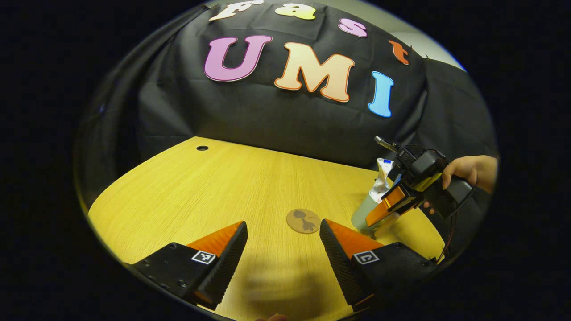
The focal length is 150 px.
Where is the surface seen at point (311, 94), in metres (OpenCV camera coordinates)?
(0.111, -0.342, 0.561)

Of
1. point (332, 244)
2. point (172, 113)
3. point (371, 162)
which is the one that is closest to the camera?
point (332, 244)

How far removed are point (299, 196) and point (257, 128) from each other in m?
0.406

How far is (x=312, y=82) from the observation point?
53.0 centimetres

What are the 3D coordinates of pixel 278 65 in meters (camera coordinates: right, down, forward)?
(-0.034, -0.467, 0.471)

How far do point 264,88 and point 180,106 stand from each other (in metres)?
0.407

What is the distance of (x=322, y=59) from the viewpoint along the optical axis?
0.464m

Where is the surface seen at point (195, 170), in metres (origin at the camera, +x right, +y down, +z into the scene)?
(-0.282, 0.028, 0.376)

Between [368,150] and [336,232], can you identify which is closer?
[336,232]

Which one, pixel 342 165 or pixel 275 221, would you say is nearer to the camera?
pixel 275 221

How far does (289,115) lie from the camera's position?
0.609 m

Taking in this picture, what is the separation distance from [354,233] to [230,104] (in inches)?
25.63

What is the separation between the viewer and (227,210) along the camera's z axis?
11.06 inches

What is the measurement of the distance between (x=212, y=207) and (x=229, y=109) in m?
0.487

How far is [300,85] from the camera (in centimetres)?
53.3

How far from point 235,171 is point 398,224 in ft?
1.906

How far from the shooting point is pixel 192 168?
382 mm

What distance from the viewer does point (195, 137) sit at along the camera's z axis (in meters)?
0.603

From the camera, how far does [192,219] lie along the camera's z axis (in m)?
0.220

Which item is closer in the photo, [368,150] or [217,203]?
[217,203]

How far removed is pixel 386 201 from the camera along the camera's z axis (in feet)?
0.732

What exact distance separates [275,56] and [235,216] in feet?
2.184

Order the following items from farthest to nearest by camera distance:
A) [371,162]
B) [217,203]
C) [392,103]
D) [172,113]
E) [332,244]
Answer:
[371,162], [392,103], [172,113], [217,203], [332,244]
